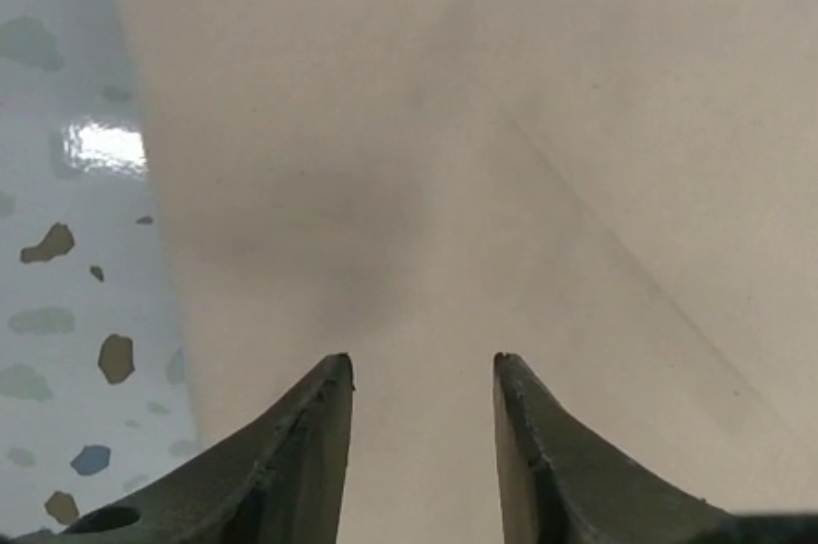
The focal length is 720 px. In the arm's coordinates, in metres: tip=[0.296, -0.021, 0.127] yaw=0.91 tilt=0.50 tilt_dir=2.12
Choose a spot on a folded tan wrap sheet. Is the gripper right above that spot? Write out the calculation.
Folded tan wrap sheet: pixel (601, 165)
Where the gripper would land: (381, 216)
Error right in the image ≈ 0.070 m
Error up in the image ≈ 0.016 m
Image right, in the arm's axes = (cos(yaw), sin(yaw)) = (cos(0.91), sin(0.91)) = (0.614, 0.790)
Image up, in the arm's axes = (-sin(yaw), cos(yaw)) = (-0.790, 0.614)
Move = error right × image right + error up × image up = 0.070 × (0.614, 0.790) + 0.016 × (-0.790, 0.614) = (0.030, 0.065) m
New position = tip + move = (0.296, -0.021) + (0.030, 0.065) = (0.326, 0.044) m
Length of the move = √(0.030² + 0.065²) = 0.072 m
Lined up (within 0.02 m)? 0.072 ≥ 0.02, so no
